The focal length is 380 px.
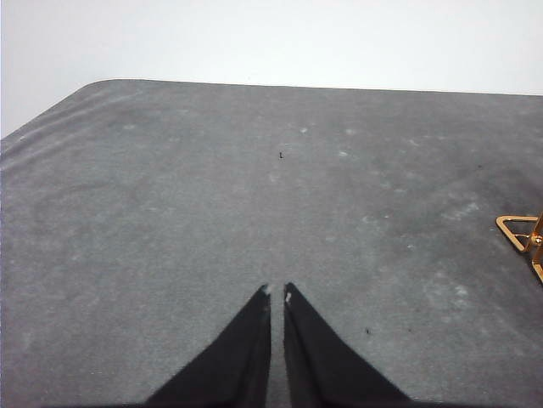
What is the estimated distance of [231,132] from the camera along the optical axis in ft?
1.742

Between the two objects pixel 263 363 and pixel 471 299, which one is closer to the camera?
pixel 263 363

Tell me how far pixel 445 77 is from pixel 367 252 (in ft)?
1.674

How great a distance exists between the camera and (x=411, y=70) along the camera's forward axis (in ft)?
2.263

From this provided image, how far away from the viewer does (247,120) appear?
0.570m

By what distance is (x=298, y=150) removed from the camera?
486mm

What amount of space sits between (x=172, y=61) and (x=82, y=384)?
601mm

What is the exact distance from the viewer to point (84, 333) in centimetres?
25.1

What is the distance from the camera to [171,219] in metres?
0.357

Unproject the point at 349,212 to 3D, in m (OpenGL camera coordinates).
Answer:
(0.070, -0.008, -0.375)

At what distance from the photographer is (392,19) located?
2.124 ft

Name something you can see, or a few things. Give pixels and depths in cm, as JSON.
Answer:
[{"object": "rack", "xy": [522, 238], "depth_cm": 34.3}]

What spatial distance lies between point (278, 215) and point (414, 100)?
41.9cm

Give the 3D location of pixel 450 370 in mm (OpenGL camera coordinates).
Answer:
(105, -101, -236)

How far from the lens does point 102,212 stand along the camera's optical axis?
36.5 cm

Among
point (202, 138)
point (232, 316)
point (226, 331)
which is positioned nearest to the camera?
point (226, 331)

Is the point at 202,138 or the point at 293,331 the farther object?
the point at 202,138

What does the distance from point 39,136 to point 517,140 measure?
63.9cm
